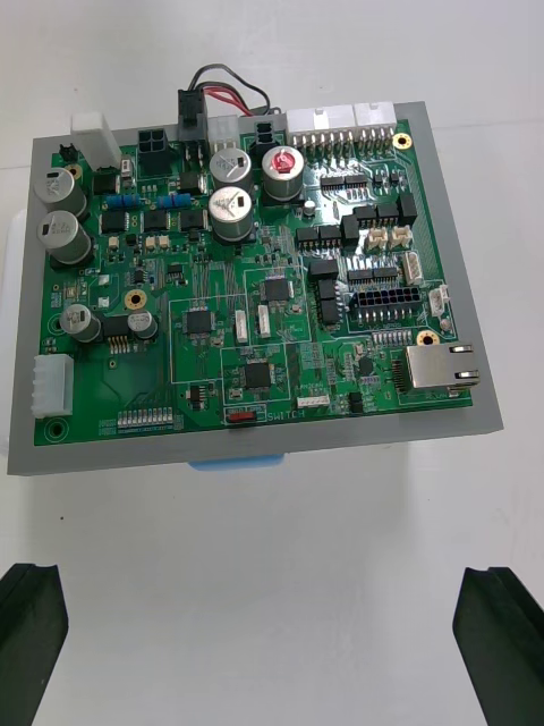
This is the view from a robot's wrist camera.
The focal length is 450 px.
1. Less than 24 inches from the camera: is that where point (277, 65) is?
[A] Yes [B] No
[A]
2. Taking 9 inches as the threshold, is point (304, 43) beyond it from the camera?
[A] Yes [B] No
[A]
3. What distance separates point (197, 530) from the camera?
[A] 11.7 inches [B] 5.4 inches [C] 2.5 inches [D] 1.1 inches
[A]
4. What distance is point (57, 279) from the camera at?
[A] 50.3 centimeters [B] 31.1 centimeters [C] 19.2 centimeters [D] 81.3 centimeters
[C]
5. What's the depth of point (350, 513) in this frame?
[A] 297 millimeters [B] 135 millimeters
[A]
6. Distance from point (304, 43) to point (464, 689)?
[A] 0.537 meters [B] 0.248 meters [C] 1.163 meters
[A]
